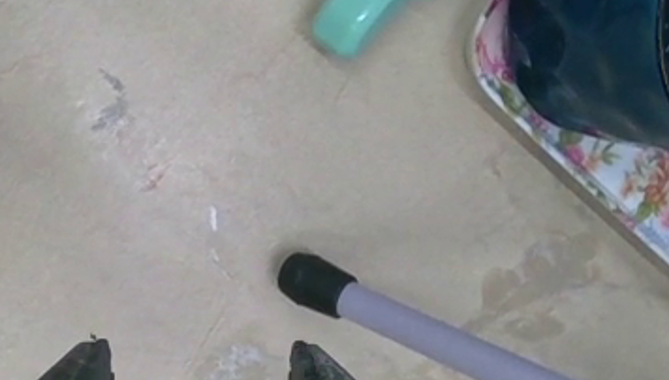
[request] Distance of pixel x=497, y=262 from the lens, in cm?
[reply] 35.2 centimetres
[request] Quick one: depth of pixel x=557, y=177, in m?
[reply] 0.357 metres
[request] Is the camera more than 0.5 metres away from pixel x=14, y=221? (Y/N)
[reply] N
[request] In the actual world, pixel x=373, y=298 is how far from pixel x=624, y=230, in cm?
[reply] 13.3 centimetres
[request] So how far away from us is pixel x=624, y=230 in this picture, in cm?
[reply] 36.5 centimetres
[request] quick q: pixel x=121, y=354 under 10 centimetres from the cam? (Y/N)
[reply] N
